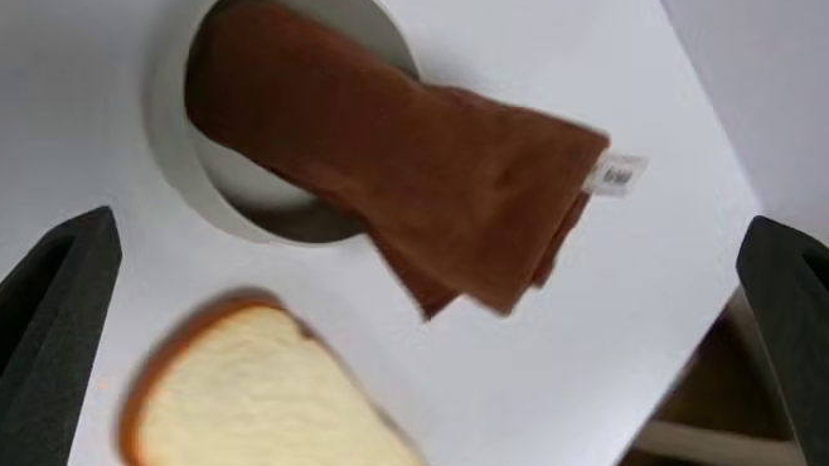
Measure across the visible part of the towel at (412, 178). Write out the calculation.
Physical size ≈ 17.0 cm
Opposite edges: (186, 77), (562, 246)
Size in pixels = √((562 - 186)² + (246 - 77)²) = 412 px
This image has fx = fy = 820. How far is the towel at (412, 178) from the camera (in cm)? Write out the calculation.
Depth = focal length · physical size / size in pixels = 820 · 17.0 / 412 = 33.8 cm
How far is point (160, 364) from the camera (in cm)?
34.8
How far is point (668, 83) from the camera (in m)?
0.571
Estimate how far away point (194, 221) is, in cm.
37.3
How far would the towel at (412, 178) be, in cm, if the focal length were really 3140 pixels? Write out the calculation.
Depth = focal length · physical size / size in pixels = 3140 · 17.0 / 412 = 129.6 cm
